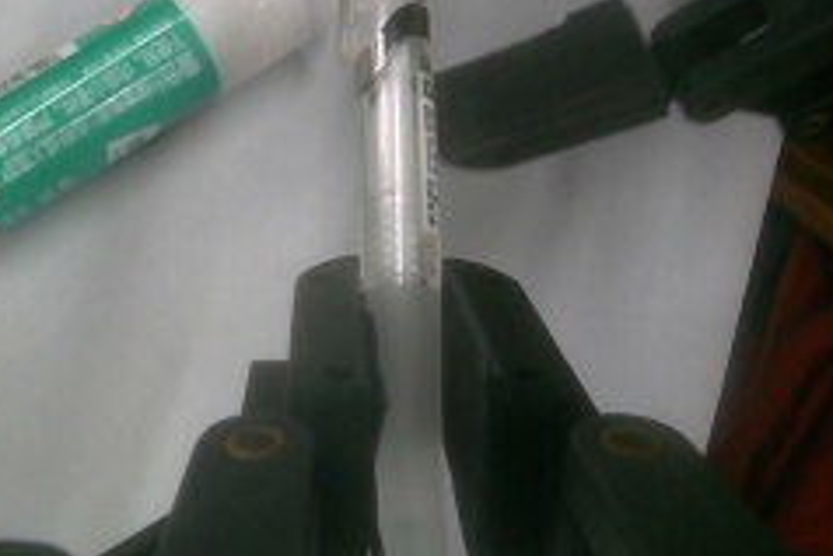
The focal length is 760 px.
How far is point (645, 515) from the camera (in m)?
0.06
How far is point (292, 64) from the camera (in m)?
0.18
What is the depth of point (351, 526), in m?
0.08
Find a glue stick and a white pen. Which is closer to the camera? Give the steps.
Glue stick: pixel (85, 106), depth ≈ 15.1 cm
White pen: pixel (383, 22), depth ≈ 9.4 cm
Compare the depths: 9.4 < 15.1
Closer to the camera: white pen
